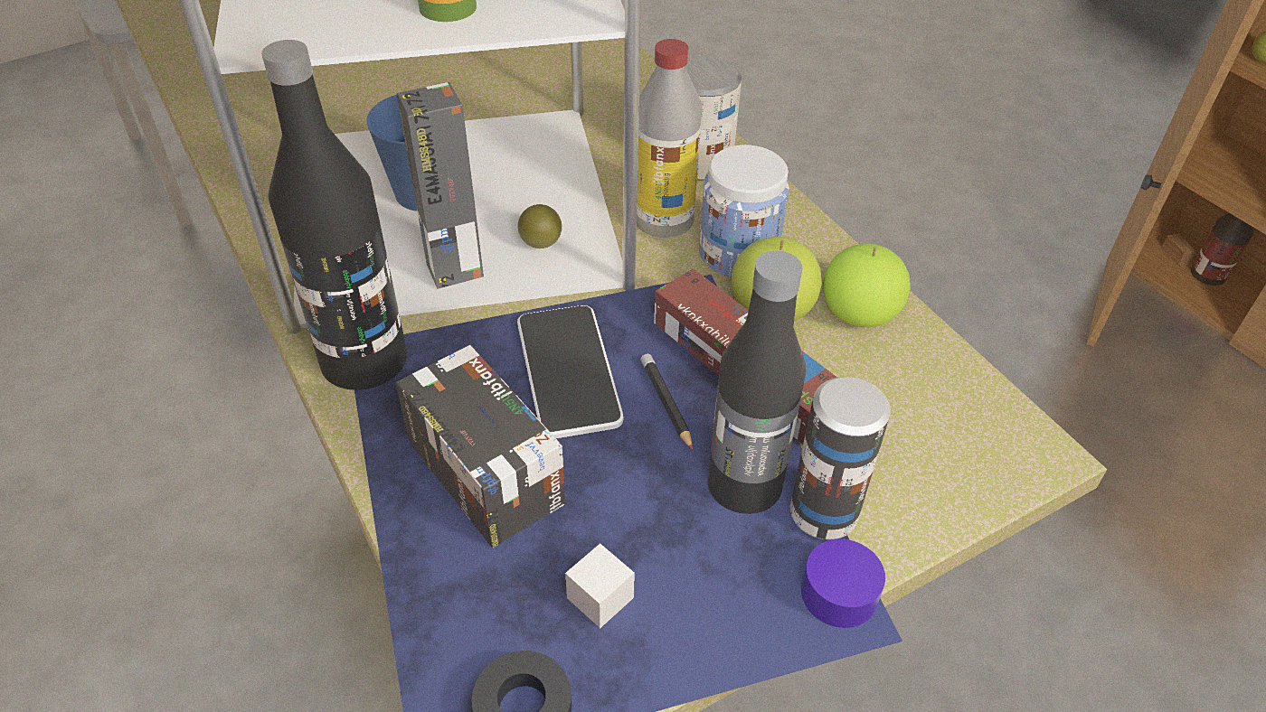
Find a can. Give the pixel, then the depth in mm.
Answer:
(838, 456), 707 mm

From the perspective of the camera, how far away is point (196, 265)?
6.992ft

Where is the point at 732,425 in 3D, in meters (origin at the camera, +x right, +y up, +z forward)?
(0.071, -0.049, 0.733)

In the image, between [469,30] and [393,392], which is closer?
[469,30]

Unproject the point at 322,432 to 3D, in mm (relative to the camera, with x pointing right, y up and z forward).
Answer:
(-257, -63, 850)

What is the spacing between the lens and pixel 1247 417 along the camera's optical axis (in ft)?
6.18

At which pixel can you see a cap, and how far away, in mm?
[843, 583], 725 mm

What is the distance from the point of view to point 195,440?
181.5 cm

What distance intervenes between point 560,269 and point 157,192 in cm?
166.8

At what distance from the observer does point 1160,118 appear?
2.55 m

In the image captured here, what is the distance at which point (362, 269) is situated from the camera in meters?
0.80

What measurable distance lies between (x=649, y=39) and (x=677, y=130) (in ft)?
6.42

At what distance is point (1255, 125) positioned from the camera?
2.00m

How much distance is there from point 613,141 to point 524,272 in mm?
239

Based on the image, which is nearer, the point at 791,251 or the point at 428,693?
the point at 428,693

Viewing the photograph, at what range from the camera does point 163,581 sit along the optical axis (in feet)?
5.32

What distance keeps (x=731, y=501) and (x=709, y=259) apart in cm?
27.9

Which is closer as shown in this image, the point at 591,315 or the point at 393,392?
the point at 393,392

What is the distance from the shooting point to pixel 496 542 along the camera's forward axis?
0.77m
